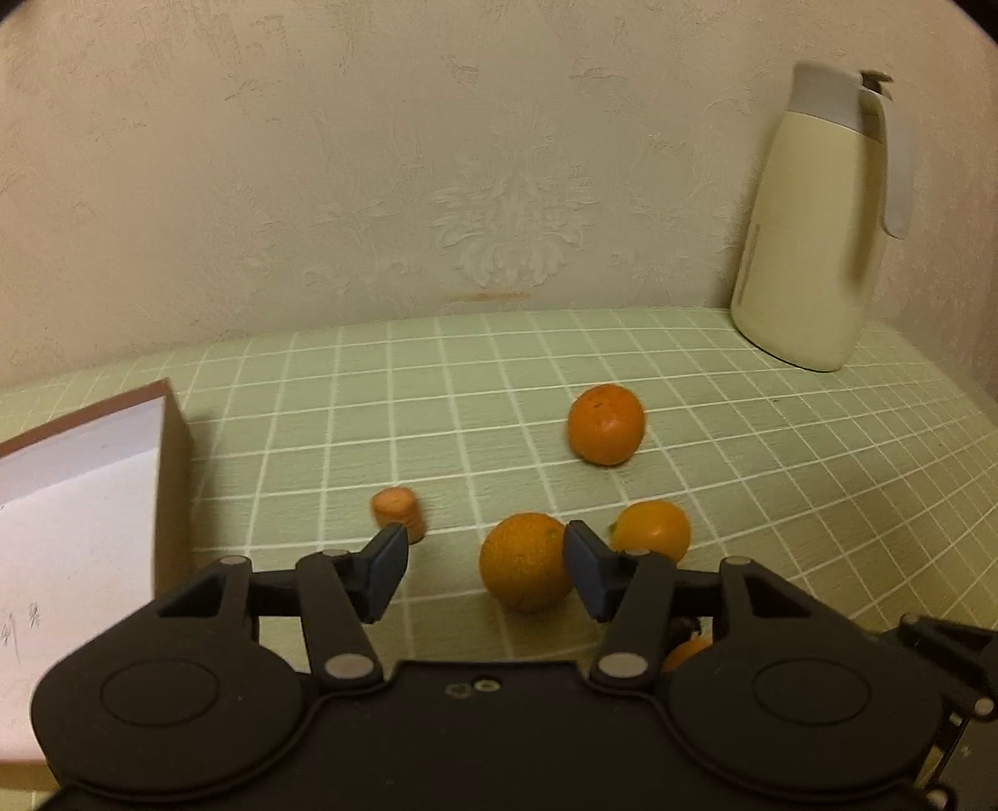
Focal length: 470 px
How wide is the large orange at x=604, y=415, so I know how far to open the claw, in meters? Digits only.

0.041

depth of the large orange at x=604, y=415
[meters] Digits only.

0.229

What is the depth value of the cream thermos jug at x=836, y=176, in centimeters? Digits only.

24.1

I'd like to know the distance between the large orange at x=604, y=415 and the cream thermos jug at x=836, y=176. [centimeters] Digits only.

27.6

